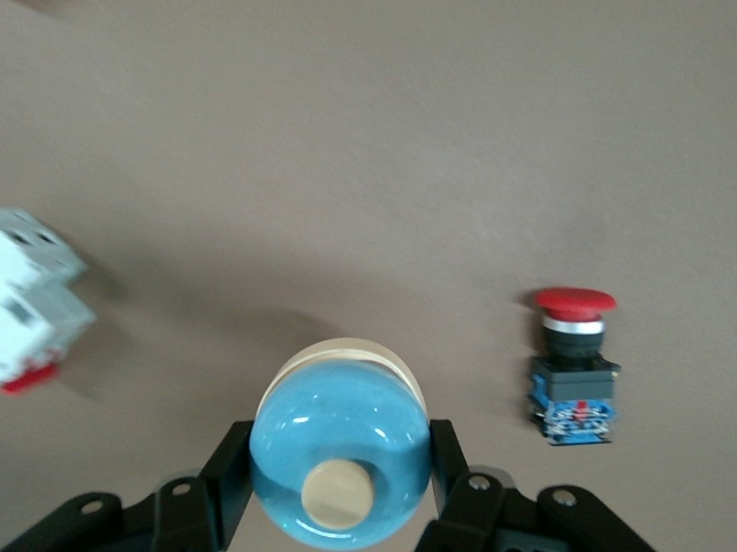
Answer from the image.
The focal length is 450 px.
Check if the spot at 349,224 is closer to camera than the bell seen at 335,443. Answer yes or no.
No
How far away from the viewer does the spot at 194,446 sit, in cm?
25.1
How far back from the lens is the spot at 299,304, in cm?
24.4
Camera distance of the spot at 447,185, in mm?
239
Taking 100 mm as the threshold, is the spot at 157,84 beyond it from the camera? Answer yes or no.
Yes
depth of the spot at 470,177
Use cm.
23.9
